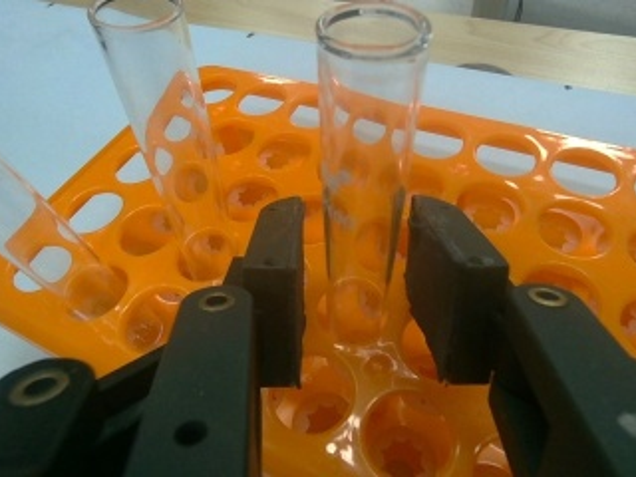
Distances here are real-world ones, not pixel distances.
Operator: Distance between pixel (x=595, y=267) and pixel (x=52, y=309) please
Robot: 14.5 cm
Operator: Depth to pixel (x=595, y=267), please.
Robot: 10.8 cm
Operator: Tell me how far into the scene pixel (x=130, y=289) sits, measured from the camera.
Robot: 11.9 cm
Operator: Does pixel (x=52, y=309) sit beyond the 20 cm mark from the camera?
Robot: no
